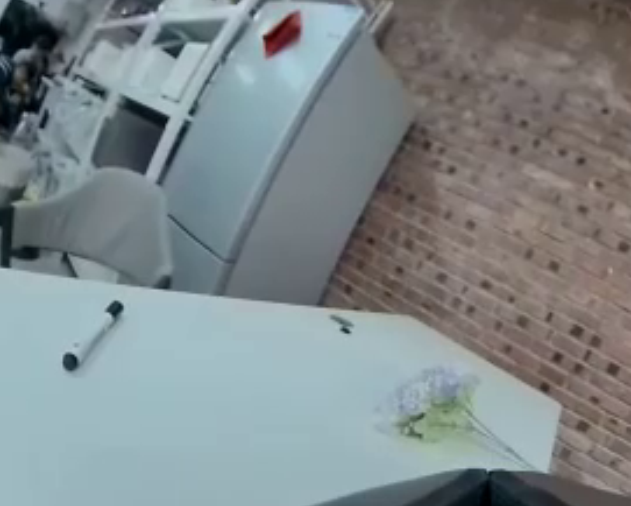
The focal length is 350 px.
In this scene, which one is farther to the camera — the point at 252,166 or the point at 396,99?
the point at 396,99

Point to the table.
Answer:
(84, 455)

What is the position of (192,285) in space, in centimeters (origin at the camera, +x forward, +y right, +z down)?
(123.7, -40.5, 9.9)

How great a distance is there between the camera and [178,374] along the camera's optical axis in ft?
1.35

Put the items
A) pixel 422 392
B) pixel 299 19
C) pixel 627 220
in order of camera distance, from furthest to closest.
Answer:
pixel 299 19 > pixel 627 220 > pixel 422 392

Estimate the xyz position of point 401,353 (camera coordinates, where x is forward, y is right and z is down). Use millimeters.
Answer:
(783, 187, 231)

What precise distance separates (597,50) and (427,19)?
87.4cm

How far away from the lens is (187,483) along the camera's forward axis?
26.7cm

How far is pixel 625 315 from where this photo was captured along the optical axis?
2.800ft

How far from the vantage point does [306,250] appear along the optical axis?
4.589ft

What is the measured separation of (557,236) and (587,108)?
1.850 ft

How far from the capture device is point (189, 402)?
1.216 ft

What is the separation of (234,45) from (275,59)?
1.001 ft

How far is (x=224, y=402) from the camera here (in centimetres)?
39.3

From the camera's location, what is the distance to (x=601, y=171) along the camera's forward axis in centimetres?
99.0

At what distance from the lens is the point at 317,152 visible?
121.8 centimetres

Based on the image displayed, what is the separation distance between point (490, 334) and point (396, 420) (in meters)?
0.89

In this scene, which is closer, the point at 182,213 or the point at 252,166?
the point at 252,166
